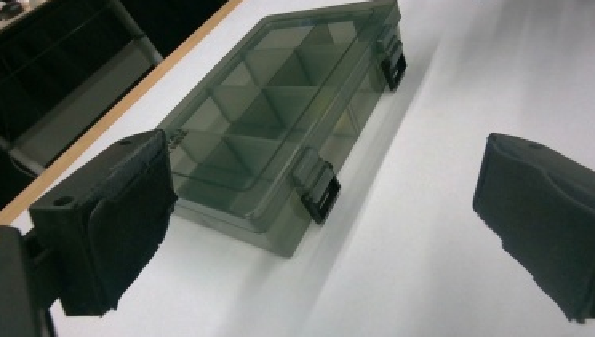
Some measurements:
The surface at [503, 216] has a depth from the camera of 85 mm.
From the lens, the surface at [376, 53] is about 232 mm away.
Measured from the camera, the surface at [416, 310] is 151 mm away.
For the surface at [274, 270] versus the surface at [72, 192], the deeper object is the surface at [274, 270].
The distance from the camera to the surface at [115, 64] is 1697 mm.
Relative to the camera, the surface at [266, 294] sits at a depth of 185 mm.
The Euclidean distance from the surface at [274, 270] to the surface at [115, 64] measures 1834 mm.
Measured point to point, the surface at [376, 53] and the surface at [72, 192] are 209 mm apart.
